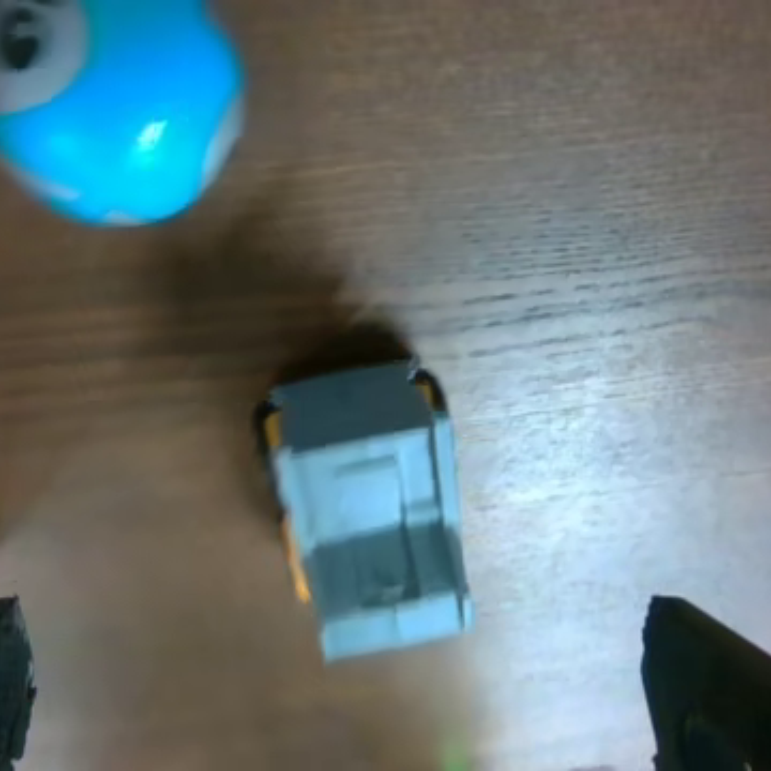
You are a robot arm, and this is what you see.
How far is the blue ball laterally from where the fingertips are in meters? Return JSON. Count right as positive.

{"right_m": -0.043}

The blue ball — depth in meters? Return JSON.

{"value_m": 0.138}

How should the TCP move vertically in its camera image, up or down, to point straight at the blue ball? Return JSON.

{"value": "up"}

